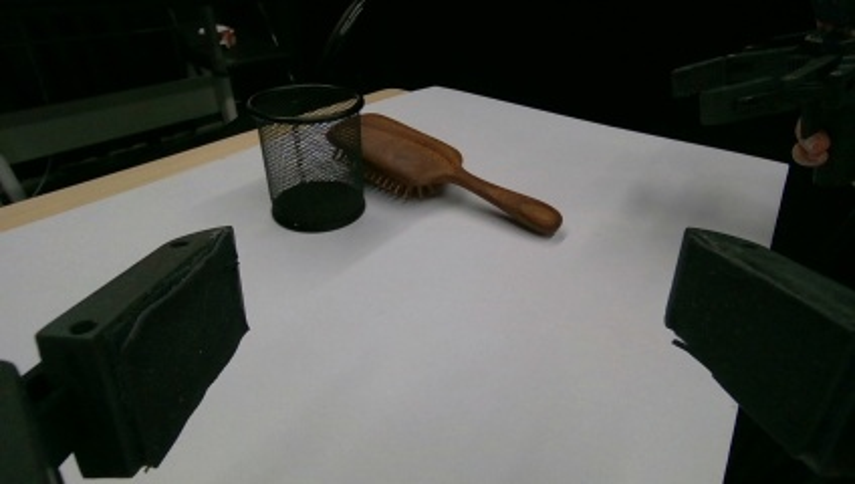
(1) If a scanner read the photo column by column starting from the right, which would it reach first: the cup at (315, 194) or the handle at (535, 216)?
Solution: the handle
(2) Which way, rightward or leftward in the camera's view, must the cup at (315, 194) be slid to knock into the handle at (535, 216)?
Solution: rightward
